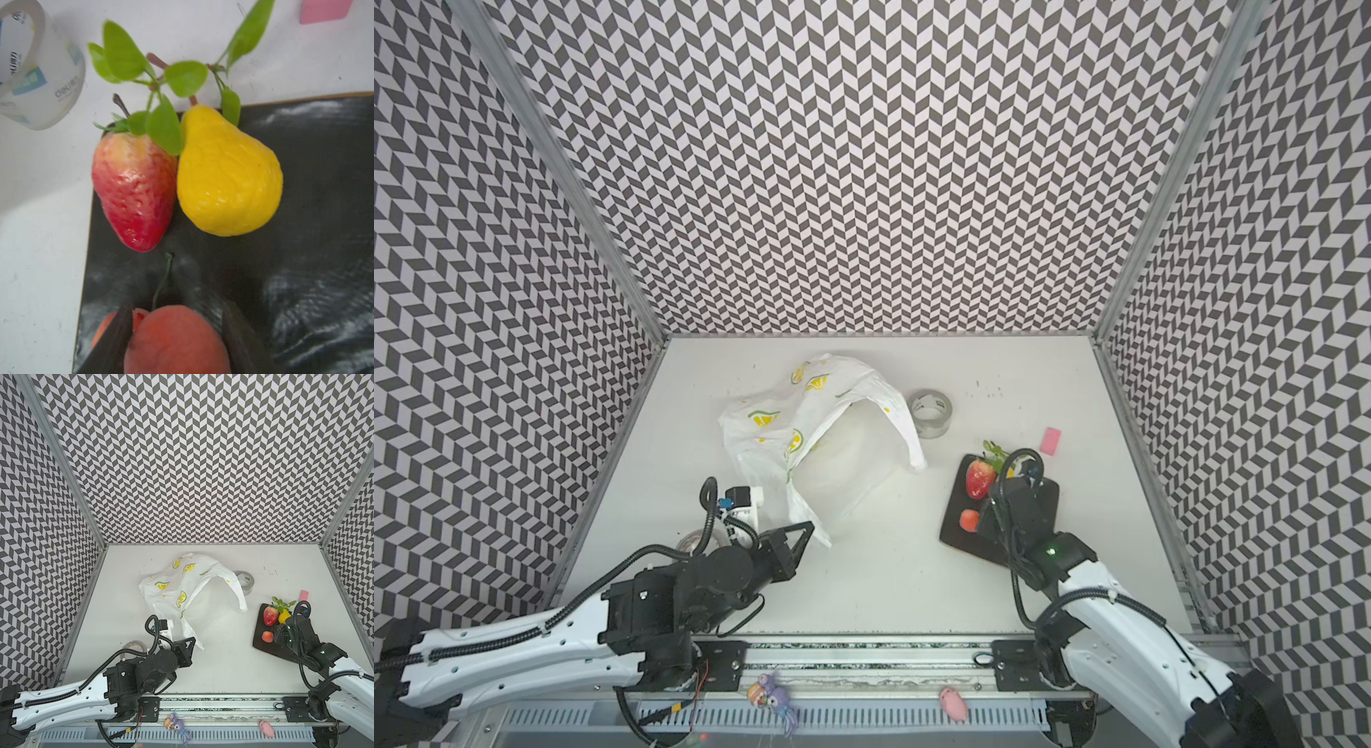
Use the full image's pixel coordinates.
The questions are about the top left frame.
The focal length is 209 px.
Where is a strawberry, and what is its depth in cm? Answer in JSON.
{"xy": [135, 190], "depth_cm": 11.8}
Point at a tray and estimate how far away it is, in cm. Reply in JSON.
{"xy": [338, 194], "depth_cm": 12.3}
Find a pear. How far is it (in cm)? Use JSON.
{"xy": [225, 175], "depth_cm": 9.1}
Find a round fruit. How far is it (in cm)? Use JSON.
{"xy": [177, 339], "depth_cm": 7.2}
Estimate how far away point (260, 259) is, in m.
0.130
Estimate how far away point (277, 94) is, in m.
0.153
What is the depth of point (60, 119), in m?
0.220
